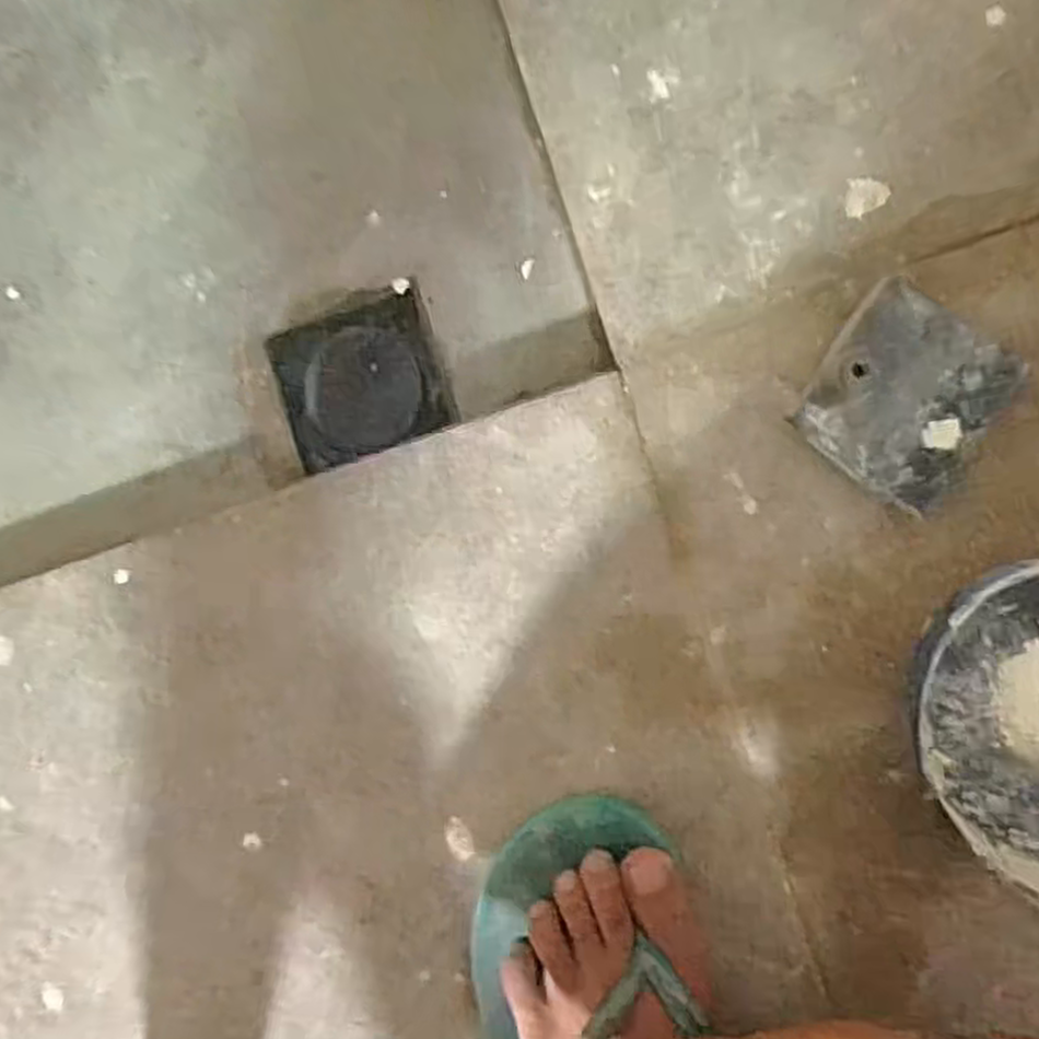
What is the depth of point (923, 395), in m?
0.367
